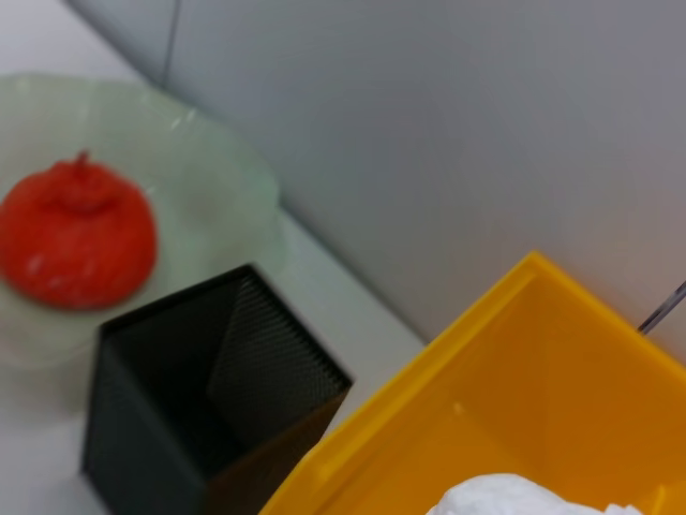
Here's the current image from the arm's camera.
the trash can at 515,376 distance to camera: 38.2 centimetres.
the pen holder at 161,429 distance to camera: 22.0 centimetres.
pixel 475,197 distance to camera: 39.8 centimetres.
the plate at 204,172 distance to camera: 43.1 centimetres.
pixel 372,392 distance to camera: 39.7 centimetres.
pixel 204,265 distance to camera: 41.1 centimetres.
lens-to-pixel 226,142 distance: 42.9 centimetres.
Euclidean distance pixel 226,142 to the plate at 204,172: 2.5 centimetres.
